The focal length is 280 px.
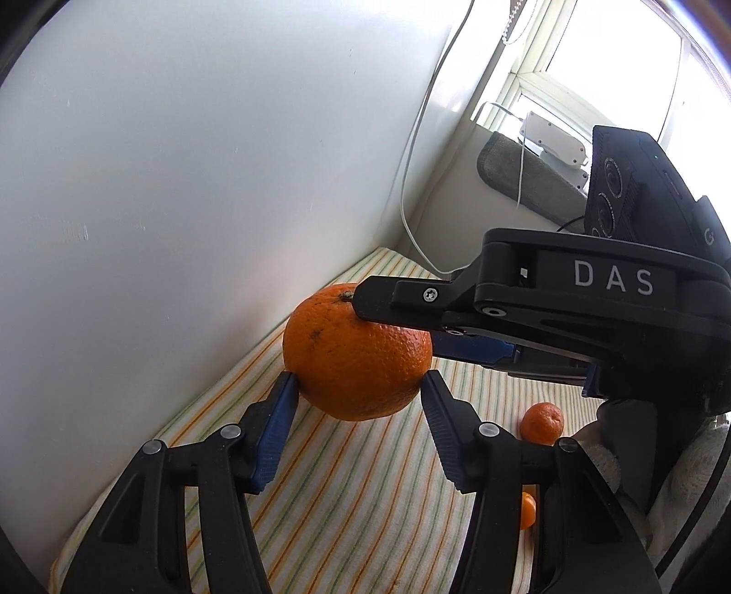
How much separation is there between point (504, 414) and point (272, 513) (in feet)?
0.595

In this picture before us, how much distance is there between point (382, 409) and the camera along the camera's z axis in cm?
10.7

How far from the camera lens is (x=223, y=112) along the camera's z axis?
0.181 ft

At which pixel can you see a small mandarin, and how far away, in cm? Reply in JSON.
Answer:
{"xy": [542, 422], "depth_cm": 16.6}

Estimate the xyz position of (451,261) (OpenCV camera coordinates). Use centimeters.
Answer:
(14.6, -6.8, 42.6)

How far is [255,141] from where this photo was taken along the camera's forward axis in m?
0.074

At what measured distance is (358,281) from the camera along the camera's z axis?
246 mm

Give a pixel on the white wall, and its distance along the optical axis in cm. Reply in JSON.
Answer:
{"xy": [182, 182], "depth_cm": 5.9}

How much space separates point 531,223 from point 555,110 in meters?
0.872

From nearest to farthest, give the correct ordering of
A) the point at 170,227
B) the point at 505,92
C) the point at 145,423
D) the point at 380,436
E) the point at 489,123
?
the point at 170,227, the point at 145,423, the point at 380,436, the point at 489,123, the point at 505,92

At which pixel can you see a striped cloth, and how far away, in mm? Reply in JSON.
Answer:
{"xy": [365, 479], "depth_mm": 122}

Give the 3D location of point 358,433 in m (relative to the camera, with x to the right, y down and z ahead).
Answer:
(-0.001, 0.071, 0.143)

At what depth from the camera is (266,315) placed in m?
0.159

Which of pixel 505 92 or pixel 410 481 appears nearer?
pixel 410 481

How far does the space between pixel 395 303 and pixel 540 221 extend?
372 millimetres

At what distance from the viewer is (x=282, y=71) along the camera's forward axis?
2.39 inches

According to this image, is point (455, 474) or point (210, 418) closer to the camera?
point (455, 474)

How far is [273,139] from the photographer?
8.0 centimetres

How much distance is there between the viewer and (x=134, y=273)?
59 millimetres

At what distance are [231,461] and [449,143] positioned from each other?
438mm
